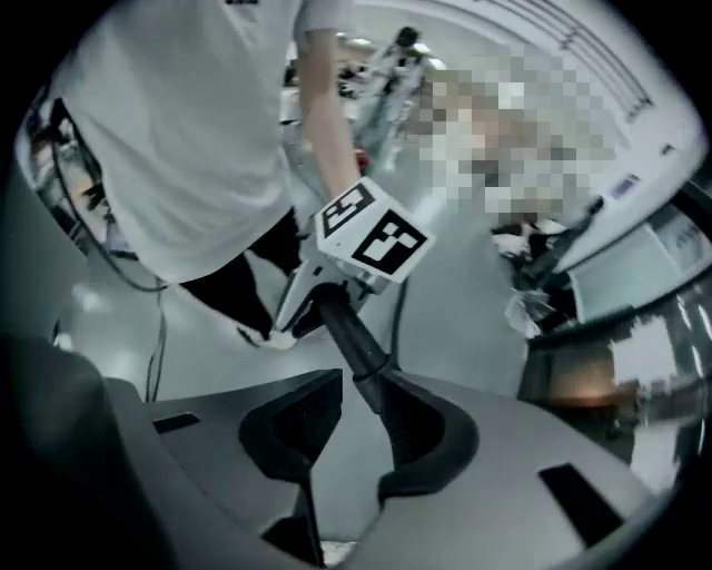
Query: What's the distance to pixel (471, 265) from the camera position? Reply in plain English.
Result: The distance between the lens and pixel (471, 265) is 167.1 cm.
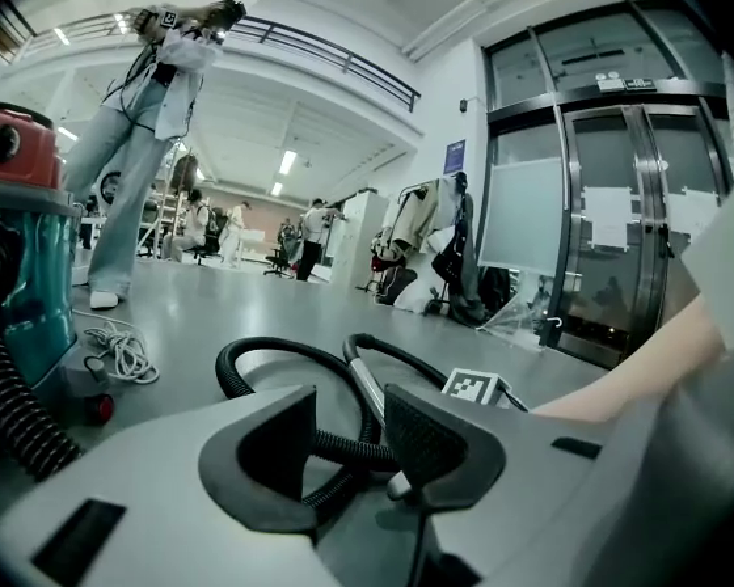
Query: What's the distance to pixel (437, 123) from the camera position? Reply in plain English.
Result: The distance between the lens and pixel (437, 123) is 237.9 cm.
